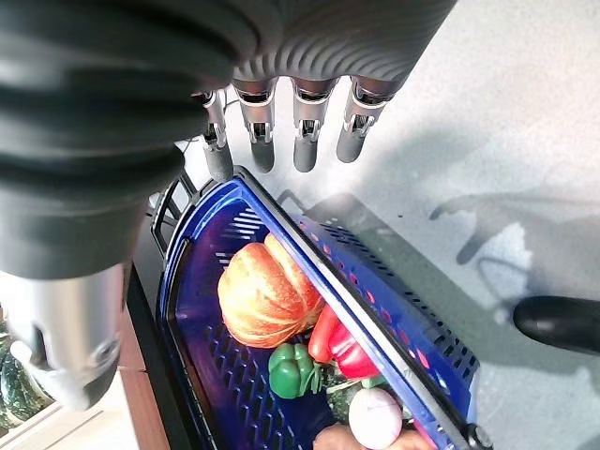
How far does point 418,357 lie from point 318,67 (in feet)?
0.920

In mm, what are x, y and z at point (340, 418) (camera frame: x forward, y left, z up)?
(481, -91, -286)

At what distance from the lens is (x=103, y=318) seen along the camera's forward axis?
68 mm

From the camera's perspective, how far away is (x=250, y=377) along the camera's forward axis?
49.5 centimetres

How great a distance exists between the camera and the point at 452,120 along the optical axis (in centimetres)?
59.5

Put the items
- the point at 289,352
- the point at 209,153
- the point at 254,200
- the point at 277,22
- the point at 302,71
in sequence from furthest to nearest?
the point at 289,352 → the point at 254,200 → the point at 209,153 → the point at 302,71 → the point at 277,22

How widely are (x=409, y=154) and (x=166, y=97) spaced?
67.6 cm

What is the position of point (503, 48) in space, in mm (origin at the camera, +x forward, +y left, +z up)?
(546, -404, 352)

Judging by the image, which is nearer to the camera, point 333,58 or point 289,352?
point 333,58

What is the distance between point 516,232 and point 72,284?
64.7 centimetres

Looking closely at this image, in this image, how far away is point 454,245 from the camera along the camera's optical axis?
1.913ft

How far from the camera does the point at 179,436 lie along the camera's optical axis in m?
0.378

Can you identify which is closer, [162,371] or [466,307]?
[162,371]

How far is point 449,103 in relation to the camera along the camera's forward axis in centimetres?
59.9

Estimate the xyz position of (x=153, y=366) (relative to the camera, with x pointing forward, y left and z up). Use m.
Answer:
(0.424, 0.184, -0.178)

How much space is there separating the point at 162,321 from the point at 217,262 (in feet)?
0.413

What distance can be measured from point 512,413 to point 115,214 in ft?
2.290

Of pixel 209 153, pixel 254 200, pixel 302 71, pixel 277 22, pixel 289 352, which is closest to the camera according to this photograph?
pixel 277 22

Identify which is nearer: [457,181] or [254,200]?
[254,200]

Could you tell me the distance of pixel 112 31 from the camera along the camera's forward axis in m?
0.041

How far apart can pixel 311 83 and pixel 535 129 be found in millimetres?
586

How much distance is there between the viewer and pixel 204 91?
0.061 m

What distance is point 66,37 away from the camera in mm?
38
